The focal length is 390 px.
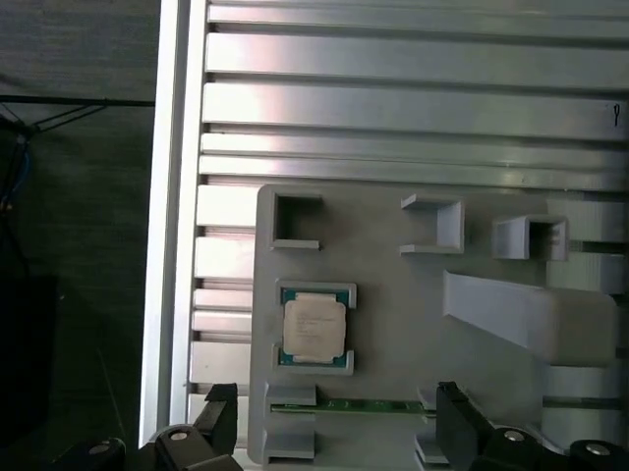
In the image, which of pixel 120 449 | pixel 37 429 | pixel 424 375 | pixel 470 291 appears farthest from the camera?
pixel 37 429

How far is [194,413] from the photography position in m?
0.291

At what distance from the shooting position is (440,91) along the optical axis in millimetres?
300

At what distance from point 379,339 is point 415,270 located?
0.057 meters

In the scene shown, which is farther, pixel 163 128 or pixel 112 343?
pixel 112 343

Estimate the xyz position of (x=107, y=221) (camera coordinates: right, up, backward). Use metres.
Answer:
(-0.604, 0.054, -1.143)

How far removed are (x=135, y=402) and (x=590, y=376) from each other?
1.159 m

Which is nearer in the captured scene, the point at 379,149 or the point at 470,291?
the point at 470,291

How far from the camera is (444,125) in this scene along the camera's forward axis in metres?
0.299

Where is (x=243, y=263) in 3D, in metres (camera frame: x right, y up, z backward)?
(-0.053, -0.018, -0.296)

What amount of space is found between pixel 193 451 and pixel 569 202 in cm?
31.4

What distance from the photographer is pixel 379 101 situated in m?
0.299

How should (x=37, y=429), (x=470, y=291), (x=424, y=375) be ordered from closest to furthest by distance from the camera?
(x=470, y=291) → (x=424, y=375) → (x=37, y=429)

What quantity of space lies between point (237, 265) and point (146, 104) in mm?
1031

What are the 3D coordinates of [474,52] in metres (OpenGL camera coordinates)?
(0.125, 0.146, -0.300)

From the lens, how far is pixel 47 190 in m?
1.145

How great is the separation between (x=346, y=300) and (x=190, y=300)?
11.8cm

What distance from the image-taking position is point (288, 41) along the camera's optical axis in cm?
30.1

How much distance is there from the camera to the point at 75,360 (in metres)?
1.121

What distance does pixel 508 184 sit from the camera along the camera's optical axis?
0.973 feet

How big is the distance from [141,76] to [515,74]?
1.164 metres

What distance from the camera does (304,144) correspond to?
29.9cm

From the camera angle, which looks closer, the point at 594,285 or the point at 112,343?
the point at 594,285
